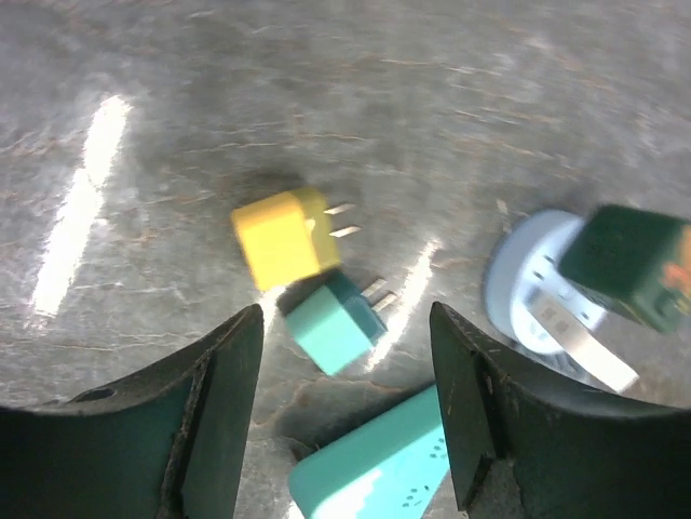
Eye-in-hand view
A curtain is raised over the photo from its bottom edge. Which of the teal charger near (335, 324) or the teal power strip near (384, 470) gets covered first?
The teal power strip.
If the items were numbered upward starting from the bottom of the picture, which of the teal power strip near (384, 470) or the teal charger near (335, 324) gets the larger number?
The teal charger.
